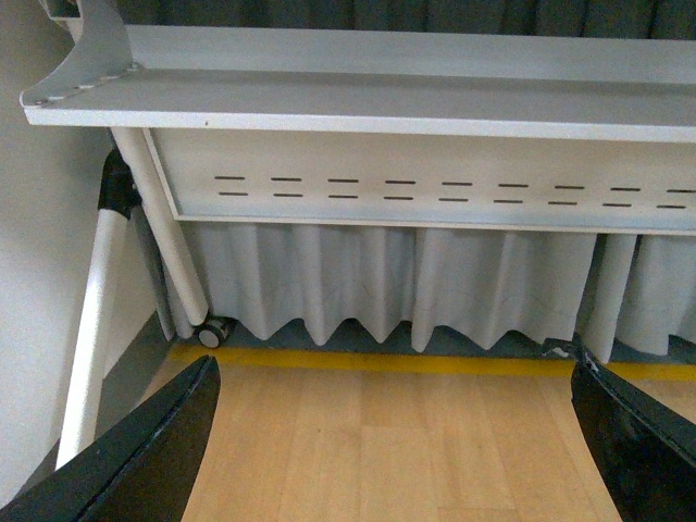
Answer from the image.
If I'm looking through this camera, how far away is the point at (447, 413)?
About 78.0 cm.
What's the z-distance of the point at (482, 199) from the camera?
About 69.0 cm.
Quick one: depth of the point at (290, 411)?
About 77.8 cm.
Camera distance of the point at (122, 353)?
About 75.5 cm.
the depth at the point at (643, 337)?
About 82.1 cm.
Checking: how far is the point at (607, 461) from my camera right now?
About 8.5 cm.
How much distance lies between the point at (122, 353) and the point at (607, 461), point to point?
About 81.2 cm.
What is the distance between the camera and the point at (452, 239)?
About 76.9 cm.
